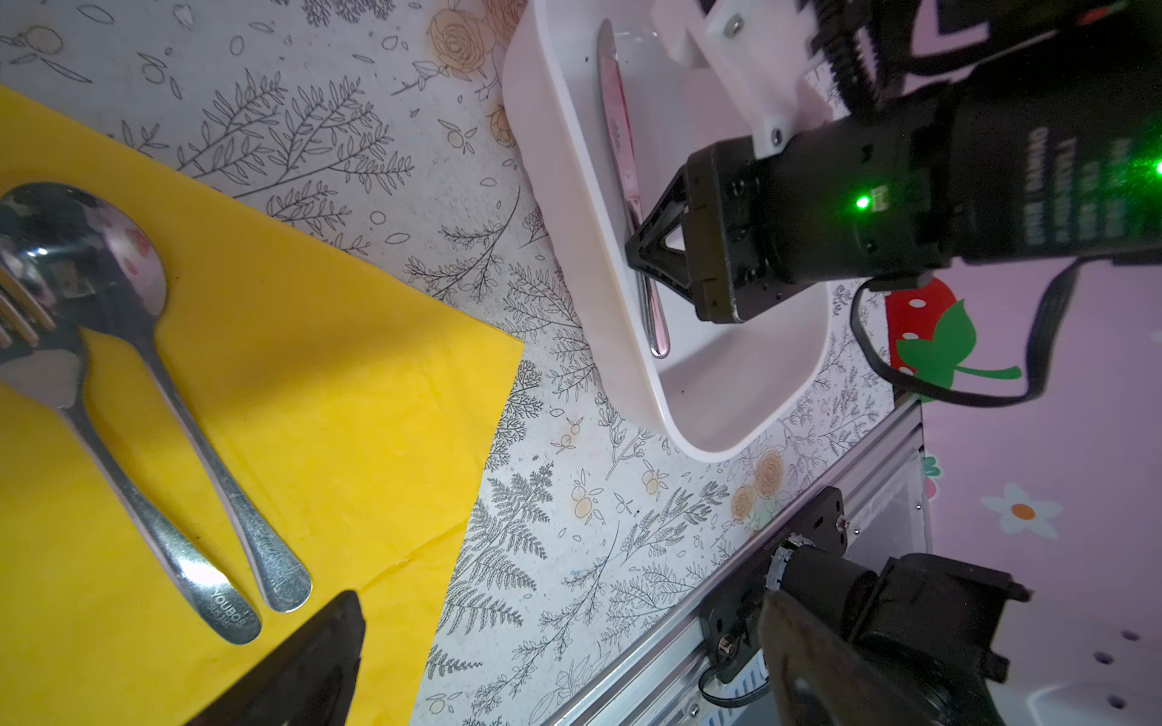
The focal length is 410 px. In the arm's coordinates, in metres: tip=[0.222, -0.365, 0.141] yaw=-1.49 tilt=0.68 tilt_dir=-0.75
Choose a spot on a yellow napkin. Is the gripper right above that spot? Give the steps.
Yellow napkin: pixel (345, 386)
Where the gripper would land: (428, 482)
Offset right in the image ≈ -0.035 m
Offset up in the image ≈ 0.046 m
Image right, in the arm's axes = (cos(yaw), sin(yaw)) = (cos(-1.49), sin(-1.49)) = (0.081, -0.997)
Image up, in the arm's axes = (-sin(yaw), cos(yaw)) = (0.997, 0.081)
Move = offset right × image right + offset up × image up = -0.035 × (0.081, -0.997) + 0.046 × (0.997, 0.081) = (0.043, 0.039) m
New position = tip + move = (0.222, -0.365) + (0.043, 0.039) = (0.265, -0.326) m
Length of the move = √(0.043² + 0.039²) = 0.058 m
Lined up (within 0.02 m)? 0.058 ≥ 0.02, so no
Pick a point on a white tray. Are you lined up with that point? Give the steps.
White tray: pixel (712, 394)
Where the gripper would land: (428, 482)
Offset right in the image ≈ 0.185 m
Offset up in the image ≈ 0.036 m
Image right, in the arm's axes = (cos(yaw), sin(yaw)) = (cos(-1.49), sin(-1.49)) = (0.081, -0.997)
Image up, in the arm's axes = (-sin(yaw), cos(yaw)) = (0.997, 0.081)
Move = offset right × image right + offset up × image up = 0.185 × (0.081, -0.997) + 0.036 × (0.997, 0.081) = (0.051, -0.182) m
New position = tip + move = (0.222, -0.365) + (0.051, -0.182) = (0.273, -0.547) m
Length of the move = √(0.051² + (-0.182)²) = 0.189 m
Lined up (within 0.02 m)? 0.189 ≥ 0.02, so no
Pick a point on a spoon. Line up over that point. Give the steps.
Spoon: pixel (82, 258)
Where the gripper would land: (428, 482)
Offset right in the image ≈ -0.110 m
Offset up in the image ≈ 0.087 m
Image right, in the arm's axes = (cos(yaw), sin(yaw)) = (cos(-1.49), sin(-1.49)) = (0.081, -0.997)
Image up, in the arm's axes = (-sin(yaw), cos(yaw)) = (0.997, 0.081)
Move = offset right × image right + offset up × image up = -0.110 × (0.081, -0.997) + 0.087 × (0.997, 0.081) = (0.078, 0.117) m
New position = tip + move = (0.222, -0.365) + (0.078, 0.117) = (0.300, -0.248) m
Length of the move = √(0.078² + 0.117²) = 0.141 m
Lined up to begin with (within 0.02 m)? 0.141 ≥ 0.02, so no
